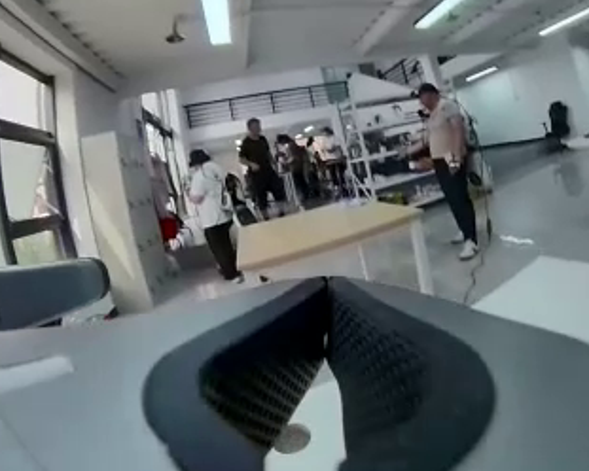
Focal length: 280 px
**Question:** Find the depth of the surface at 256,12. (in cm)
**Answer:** 215.7

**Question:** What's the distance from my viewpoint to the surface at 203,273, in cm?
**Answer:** 355.3

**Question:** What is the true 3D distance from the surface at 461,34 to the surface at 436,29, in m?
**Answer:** 0.451

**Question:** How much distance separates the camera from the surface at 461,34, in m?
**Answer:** 2.934

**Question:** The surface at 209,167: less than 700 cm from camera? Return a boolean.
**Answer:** True

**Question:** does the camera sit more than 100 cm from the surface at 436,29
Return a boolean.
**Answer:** True

